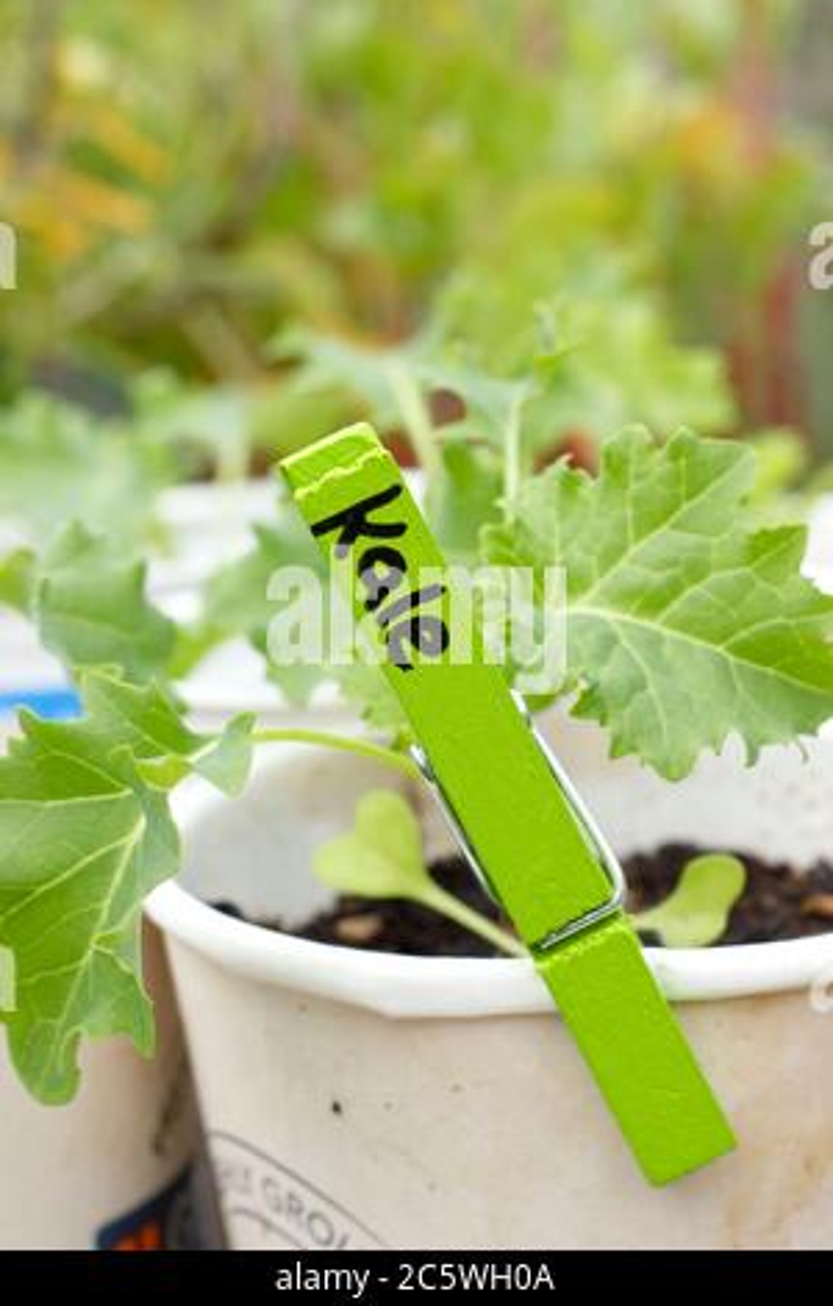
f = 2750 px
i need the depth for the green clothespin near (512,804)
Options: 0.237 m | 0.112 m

0.237 m

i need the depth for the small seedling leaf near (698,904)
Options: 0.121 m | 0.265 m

0.265 m

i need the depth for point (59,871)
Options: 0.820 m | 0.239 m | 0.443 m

0.239 m

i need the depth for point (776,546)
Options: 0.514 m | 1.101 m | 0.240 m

0.240 m

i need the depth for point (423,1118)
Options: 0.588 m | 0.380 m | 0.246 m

0.246 m

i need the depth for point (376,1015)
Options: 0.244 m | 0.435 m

0.244 m

